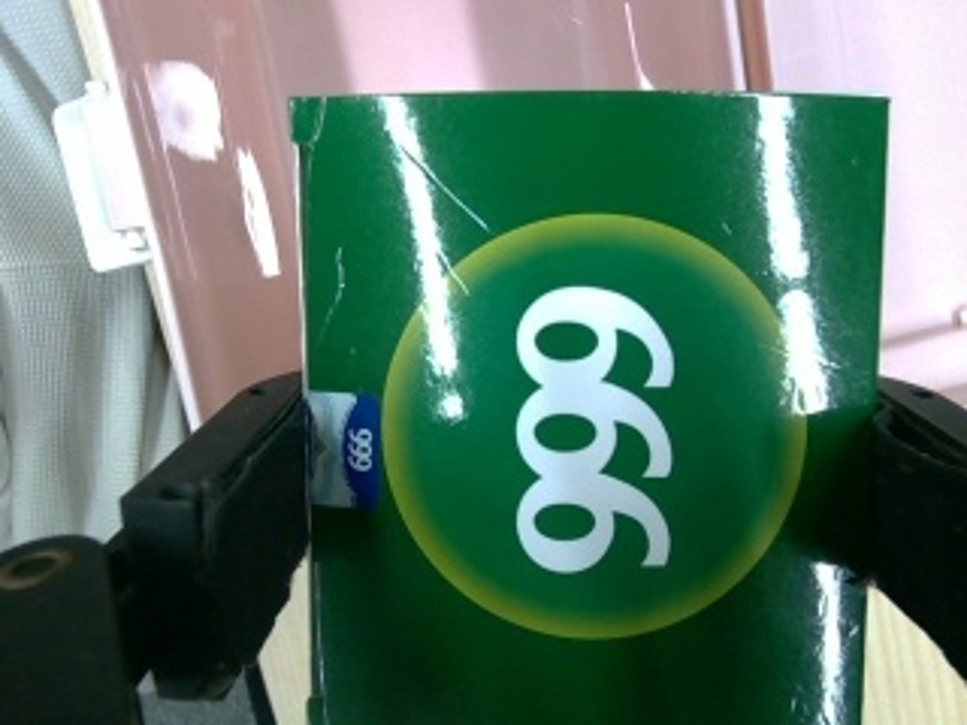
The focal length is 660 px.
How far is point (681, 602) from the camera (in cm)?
8.2
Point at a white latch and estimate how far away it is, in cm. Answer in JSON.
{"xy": [89, 119], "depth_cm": 17.0}
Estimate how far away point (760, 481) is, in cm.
7.9
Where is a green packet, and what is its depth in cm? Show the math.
Position in the image: (593, 255)
Edges: (373, 407), (871, 407)
Span in the image = 871 − 373 = 498 px
True span ≈ 6.1 cm
Depth = focal length × true span / span in the image = 660 × 6.1 / 498 = 8.1 cm
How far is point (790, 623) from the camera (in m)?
0.082
